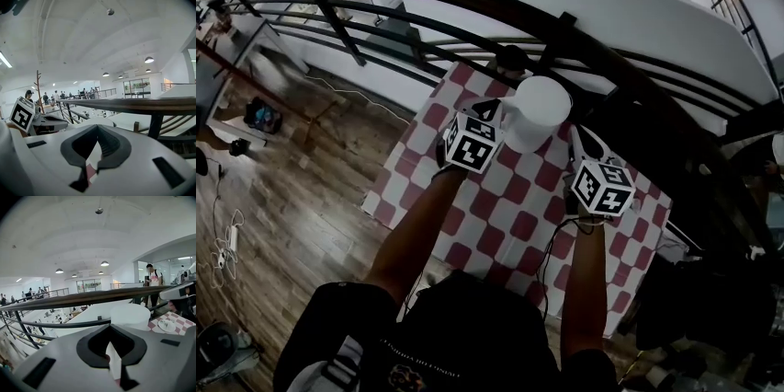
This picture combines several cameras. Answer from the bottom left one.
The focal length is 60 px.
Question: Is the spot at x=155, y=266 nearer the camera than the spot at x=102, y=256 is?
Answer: yep

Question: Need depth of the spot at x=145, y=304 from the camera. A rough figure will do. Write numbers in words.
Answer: six feet

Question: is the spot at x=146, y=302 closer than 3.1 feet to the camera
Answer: nope

